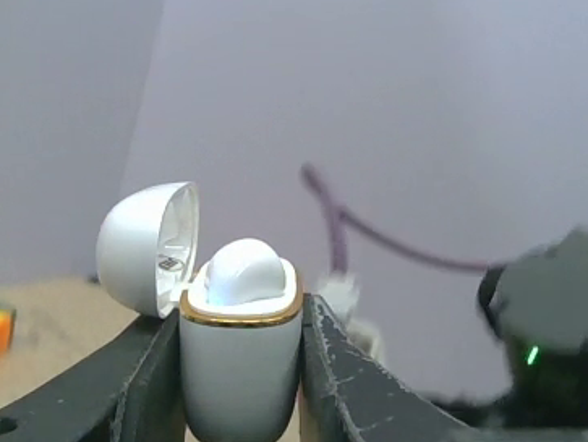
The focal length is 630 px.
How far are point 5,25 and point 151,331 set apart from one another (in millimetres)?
757

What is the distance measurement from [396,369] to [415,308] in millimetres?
88

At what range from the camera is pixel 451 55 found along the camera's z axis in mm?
787

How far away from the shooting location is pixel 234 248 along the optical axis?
0.12m

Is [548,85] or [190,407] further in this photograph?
[548,85]

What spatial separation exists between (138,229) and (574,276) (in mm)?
196

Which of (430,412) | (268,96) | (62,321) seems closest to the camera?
(430,412)

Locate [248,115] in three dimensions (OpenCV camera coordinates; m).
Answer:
(-0.067, -0.154, 0.923)

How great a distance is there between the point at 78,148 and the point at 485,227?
1.909ft

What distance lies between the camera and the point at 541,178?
74.9 cm

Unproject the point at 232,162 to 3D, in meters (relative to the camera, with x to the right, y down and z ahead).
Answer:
(-0.092, -0.087, 0.939)

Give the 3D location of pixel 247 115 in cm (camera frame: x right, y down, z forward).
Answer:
(-6.9, -15.4, 92.3)

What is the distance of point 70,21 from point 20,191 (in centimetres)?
24.1

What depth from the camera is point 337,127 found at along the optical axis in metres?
0.86

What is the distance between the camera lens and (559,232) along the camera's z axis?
74.3 centimetres

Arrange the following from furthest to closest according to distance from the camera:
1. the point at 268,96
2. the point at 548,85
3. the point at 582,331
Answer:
1. the point at 268,96
2. the point at 548,85
3. the point at 582,331

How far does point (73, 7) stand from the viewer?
82.7 cm

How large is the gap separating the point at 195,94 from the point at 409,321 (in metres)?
0.46

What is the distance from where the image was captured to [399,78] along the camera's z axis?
2.688 ft

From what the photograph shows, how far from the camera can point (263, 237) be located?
3.023 feet

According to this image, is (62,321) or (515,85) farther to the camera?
(62,321)

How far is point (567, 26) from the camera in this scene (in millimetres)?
726
